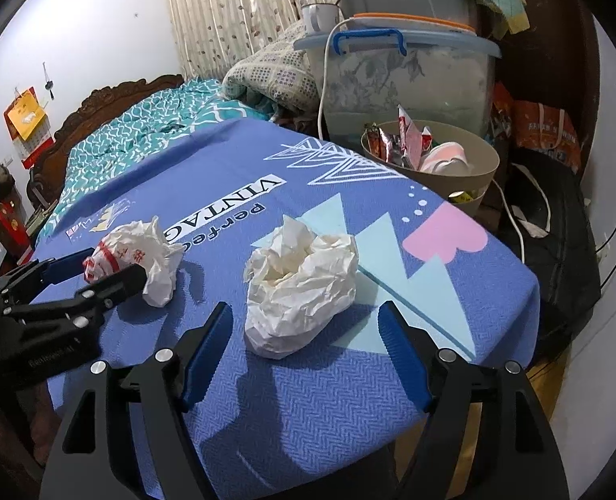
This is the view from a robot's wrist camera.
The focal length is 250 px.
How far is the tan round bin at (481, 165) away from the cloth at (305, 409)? 0.396 meters
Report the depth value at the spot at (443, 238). 0.155 meters
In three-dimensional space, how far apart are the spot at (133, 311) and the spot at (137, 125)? 1.897 meters
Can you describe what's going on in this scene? Black gripper fingers reach over a blue surface printed with white lettering, pale triangles and a pink shape, where crumpled white pieces are lying. Another black gripper comes in from the left. Behind are a bed with a patterned teal and white cover, a clear plastic tub with blue handles and a round tan container with packets in it.
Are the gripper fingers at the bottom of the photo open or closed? They are open.
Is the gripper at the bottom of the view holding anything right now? No, there is nothing gripped between its black fingers.
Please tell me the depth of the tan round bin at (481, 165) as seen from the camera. 0.300 meters
